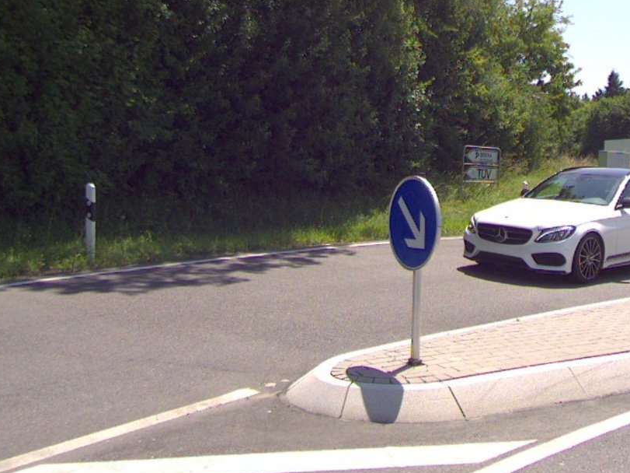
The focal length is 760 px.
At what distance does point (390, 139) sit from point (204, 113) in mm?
5355

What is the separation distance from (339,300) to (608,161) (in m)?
19.0

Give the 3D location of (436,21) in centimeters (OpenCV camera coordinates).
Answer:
(331, -563, 2040)

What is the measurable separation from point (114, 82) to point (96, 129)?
3.14ft

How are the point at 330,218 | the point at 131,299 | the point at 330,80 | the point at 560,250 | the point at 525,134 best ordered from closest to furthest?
1. the point at 131,299
2. the point at 560,250
3. the point at 330,218
4. the point at 330,80
5. the point at 525,134

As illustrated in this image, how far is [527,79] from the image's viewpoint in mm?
28914

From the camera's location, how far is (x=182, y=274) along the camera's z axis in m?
9.22

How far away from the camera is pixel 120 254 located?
1070cm

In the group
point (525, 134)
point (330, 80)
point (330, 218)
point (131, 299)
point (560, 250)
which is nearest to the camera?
point (131, 299)

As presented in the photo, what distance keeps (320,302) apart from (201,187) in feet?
26.6

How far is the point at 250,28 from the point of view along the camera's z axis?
14527 mm

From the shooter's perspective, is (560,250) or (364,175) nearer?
(560,250)

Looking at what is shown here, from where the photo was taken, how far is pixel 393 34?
18895 mm

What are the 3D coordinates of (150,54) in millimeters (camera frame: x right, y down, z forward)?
(-3112, -3316, 14348)

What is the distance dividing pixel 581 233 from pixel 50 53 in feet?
28.0

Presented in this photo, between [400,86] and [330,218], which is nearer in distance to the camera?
[330,218]

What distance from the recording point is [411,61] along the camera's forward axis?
19.2m

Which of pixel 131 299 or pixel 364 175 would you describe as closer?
pixel 131 299

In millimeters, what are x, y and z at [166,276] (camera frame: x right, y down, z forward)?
(-1748, 442, 9139)

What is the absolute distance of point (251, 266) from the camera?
9.86m

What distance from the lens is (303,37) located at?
16484 millimetres

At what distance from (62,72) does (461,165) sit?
11124 mm

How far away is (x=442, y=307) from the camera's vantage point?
7.80 m
